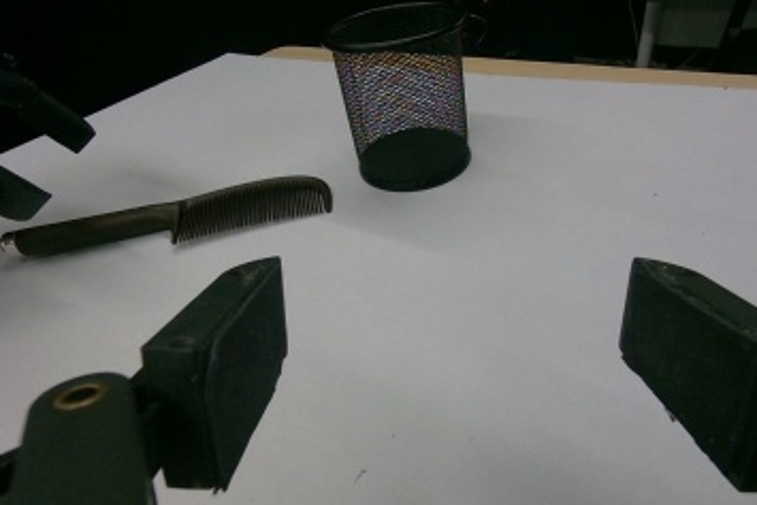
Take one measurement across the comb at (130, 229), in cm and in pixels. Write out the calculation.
Actual span: about 21.2 cm
Edge pixels: (18, 253), (329, 189)
Apparent span = sqrt((329 - 18)^2 + (253 - 189)^2) = 318 px
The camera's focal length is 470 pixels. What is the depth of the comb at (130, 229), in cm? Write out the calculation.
Distance = focal length * actual span / apparent span = 470 * 21.2 / 318 = 31.3 cm
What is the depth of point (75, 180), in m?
0.404
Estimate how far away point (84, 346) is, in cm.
24.7
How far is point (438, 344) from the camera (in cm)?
21.7
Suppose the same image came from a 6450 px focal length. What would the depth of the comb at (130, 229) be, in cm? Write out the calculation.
Distance = focal length * actual span / apparent span = 6450 * 21.2 / 318 = 430.0 cm
